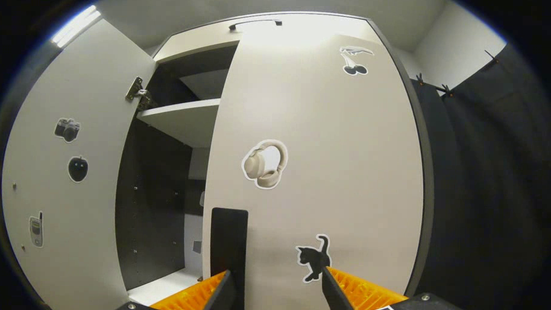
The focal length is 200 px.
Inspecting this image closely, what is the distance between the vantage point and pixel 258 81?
252 mm

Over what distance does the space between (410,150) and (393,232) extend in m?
0.11

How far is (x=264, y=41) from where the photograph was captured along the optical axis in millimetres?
291

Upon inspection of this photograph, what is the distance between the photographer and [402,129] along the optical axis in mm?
202

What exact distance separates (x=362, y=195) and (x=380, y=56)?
264 millimetres

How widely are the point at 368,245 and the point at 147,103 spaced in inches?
19.16

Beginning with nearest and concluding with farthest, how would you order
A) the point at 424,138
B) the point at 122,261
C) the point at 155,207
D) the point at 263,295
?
the point at 263,295, the point at 424,138, the point at 122,261, the point at 155,207

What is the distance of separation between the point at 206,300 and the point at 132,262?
1.194 ft

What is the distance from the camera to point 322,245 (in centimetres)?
17.1

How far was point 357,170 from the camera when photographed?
0.19 meters

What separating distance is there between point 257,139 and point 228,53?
285mm

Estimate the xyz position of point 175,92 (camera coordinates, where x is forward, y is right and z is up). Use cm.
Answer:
(44.7, -26.7, 20.1)

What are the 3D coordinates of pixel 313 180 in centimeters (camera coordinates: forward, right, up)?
(19.6, 4.0, -2.9)

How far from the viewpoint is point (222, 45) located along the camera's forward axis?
333 millimetres

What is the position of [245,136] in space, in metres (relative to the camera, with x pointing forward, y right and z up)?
(0.224, -0.036, 0.026)

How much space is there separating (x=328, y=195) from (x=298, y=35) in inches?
12.42

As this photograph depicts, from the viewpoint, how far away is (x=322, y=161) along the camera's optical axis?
0.661 ft

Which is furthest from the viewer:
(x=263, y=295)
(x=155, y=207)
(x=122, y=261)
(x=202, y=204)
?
(x=202, y=204)

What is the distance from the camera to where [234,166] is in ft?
0.69

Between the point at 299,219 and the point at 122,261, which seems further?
the point at 122,261

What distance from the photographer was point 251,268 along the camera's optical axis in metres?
0.17

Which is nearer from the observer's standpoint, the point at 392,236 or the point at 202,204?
the point at 392,236

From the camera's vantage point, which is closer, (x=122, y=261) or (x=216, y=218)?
(x=216, y=218)
